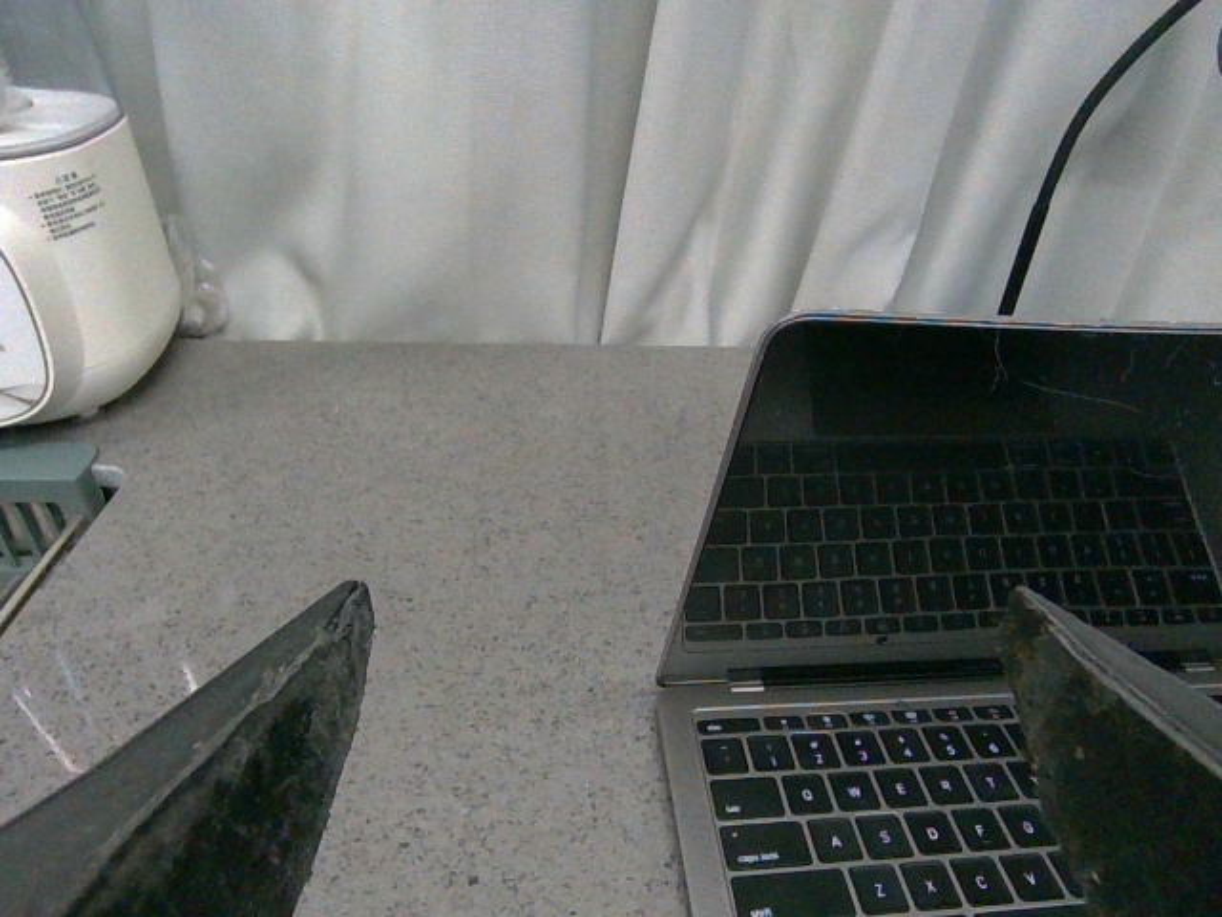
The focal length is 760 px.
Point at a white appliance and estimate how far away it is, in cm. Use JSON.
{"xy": [67, 251], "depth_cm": 43.9}
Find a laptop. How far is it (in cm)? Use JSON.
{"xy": [917, 633], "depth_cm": 32.5}
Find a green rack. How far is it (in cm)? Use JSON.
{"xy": [39, 505], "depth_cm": 45.8}
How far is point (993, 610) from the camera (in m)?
0.316
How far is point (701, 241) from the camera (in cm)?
63.6
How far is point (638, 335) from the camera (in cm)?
65.8
